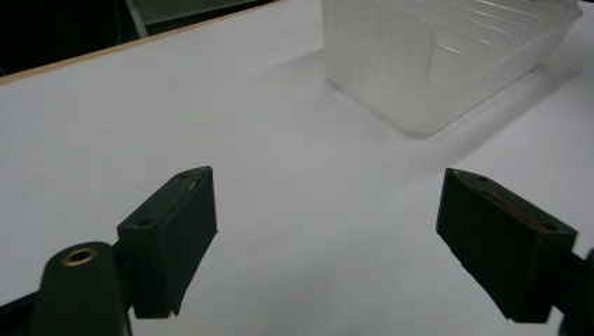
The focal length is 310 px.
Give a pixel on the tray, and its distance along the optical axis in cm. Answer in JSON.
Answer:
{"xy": [449, 56], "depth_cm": 21.9}

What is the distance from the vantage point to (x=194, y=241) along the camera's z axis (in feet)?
0.264

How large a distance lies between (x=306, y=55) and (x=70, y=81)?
0.844 ft

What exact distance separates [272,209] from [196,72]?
0.666 ft

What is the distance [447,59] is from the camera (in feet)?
0.726

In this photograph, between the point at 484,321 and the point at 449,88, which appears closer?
the point at 484,321

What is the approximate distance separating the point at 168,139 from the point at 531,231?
0.252 metres

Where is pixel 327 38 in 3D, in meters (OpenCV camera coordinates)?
(0.026, -0.115, 0.270)

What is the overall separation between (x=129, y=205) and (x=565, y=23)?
0.399 meters

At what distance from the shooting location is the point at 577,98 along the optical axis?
0.921 ft

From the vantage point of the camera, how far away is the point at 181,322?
0.520ft

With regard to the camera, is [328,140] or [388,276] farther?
[328,140]

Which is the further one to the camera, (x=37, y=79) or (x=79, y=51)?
(x=79, y=51)

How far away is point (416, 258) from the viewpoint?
0.589 ft

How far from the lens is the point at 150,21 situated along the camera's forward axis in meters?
1.520

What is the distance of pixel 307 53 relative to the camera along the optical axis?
0.350 metres

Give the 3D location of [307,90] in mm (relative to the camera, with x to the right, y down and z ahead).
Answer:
(10, -77, 300)

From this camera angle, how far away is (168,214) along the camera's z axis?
7.0 cm
